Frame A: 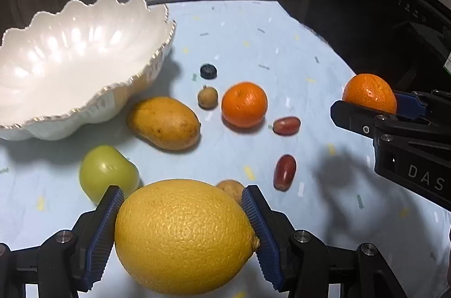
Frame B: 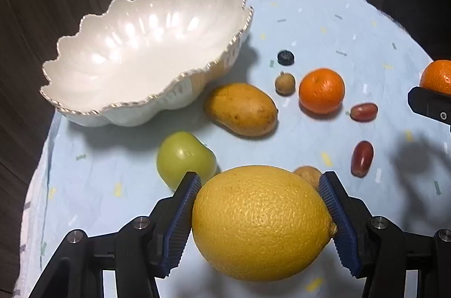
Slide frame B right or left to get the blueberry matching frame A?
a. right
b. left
b.

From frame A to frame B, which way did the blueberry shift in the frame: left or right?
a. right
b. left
a.

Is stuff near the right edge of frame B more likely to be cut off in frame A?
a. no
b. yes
a.

